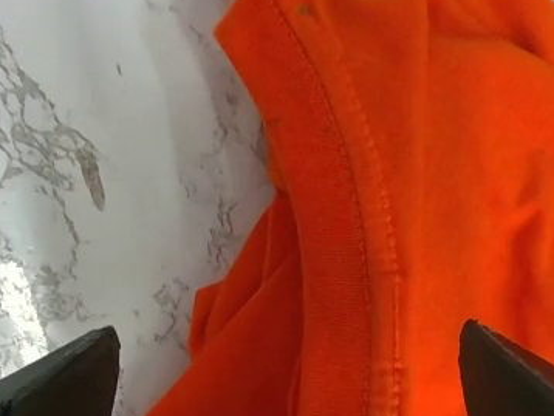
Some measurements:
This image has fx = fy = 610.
**Distance from the end of the fingers to the orange cloth at (475, 161), please.**
9.2 centimetres

